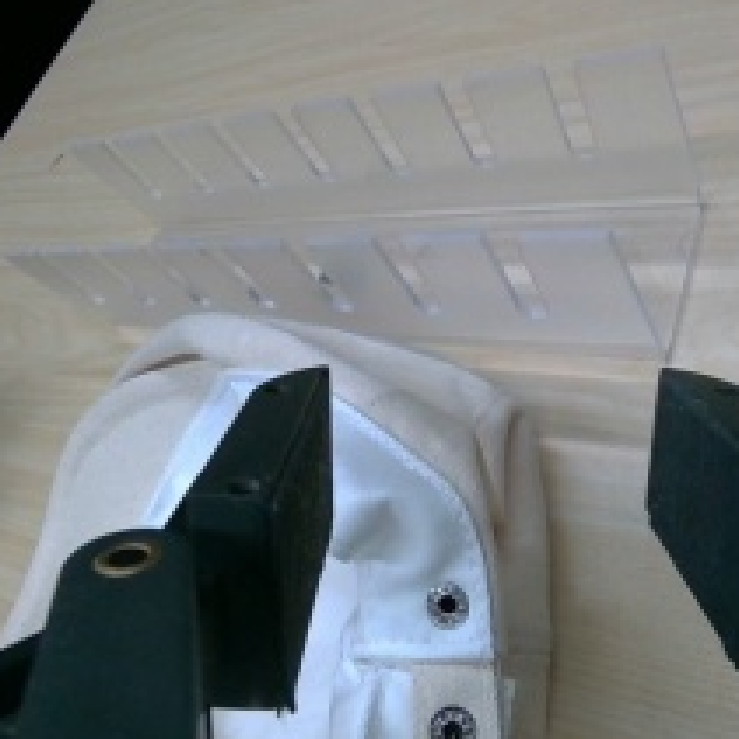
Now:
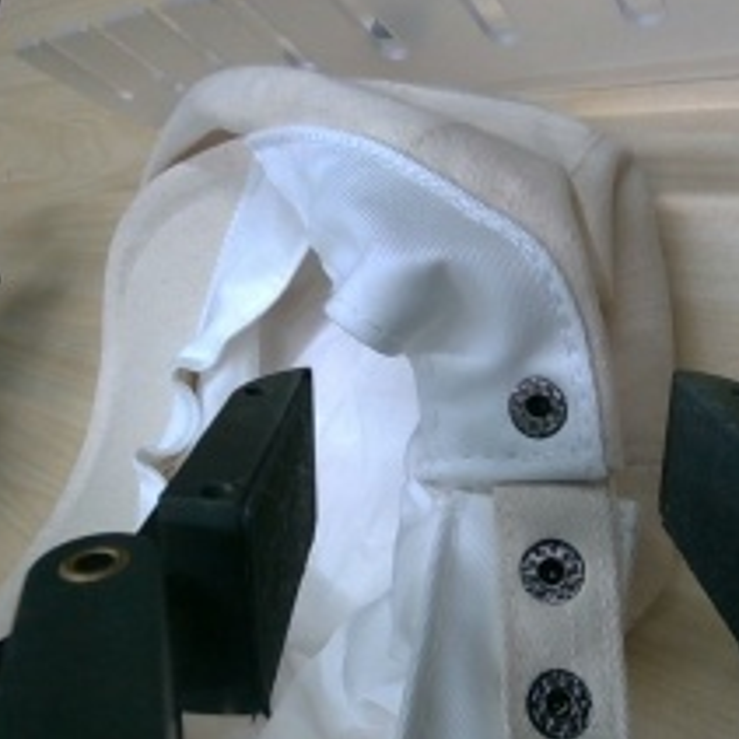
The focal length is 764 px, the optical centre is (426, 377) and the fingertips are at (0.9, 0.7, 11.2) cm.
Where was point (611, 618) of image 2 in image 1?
out of view
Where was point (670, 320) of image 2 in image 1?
[547, 538]
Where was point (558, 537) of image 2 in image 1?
[459, 705]
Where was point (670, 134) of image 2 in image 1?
[550, 392]
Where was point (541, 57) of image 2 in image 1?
[456, 326]
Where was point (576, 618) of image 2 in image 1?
out of view
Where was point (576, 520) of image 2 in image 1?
[472, 692]
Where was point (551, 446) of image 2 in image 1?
[456, 636]
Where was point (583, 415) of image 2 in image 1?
[479, 612]
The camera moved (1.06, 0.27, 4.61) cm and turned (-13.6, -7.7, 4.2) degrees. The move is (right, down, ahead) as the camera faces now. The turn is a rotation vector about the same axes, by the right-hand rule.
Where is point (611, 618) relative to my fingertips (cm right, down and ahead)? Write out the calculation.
Match in image 1: out of view, so can't triangulate
Depth ≈ 9.1 cm
Right of the camera = (x − centre x) × depth / focal length = (611 − 426) × 9.1 / 764 = 2.2 cm
Down from the camera = (y − centre y) × depth / focal length = (618 − 377) × 9.1 / 764 = 2.9 cm
From the fingertips = (right, down, depth) − fingertips = (2.2, 2.9, 9.1) − (0.9, 0.7, 11.2) = (1.3, 2.2, -2.1) cm
Between the fingers? maybe
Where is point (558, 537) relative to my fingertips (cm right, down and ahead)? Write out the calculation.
Match in image 1: (459, 705)
Lens distortion: small
Corrected for the turn = (459, 705) rotated by (13.6, 7.7, -4.2) degrees = (574, 503)
Shift in y = 503 − 537 = -34 px
Pixels from centre = 503 − 377 = 126 px
Depth = (focal length × move down − pixels from centre × move ahead) / shift = (764 × 0.27 − 126 × 4.61) / (-34) = (206.28 − 580.86) / (-34) = -374.58 / (-34) = 11.0 cm
Right of the camera = (x − centre x) × depth / focal length = (558 − 426) × 11.0 / 764 = 1.9 cm
Down from the camera = (y − centre y) × depth / focal length = (537 − 377) × 11.0 / 764 = 2.3 cm
From the fingertips = (right, down, depth) − fingertips = (1.9, 2.3, 11.0) − (0.9, 0.7, 11.2) = (1.0, 1.6, -0.2) cm
Between the fingers? maybe
